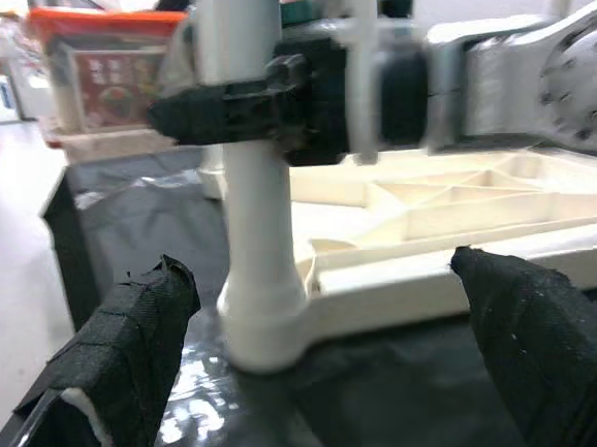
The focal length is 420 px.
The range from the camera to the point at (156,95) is 44.9 in.
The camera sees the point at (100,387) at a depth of 2.3 in.
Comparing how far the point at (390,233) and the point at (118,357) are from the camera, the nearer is the point at (118,357).
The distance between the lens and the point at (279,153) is 8.2 in.
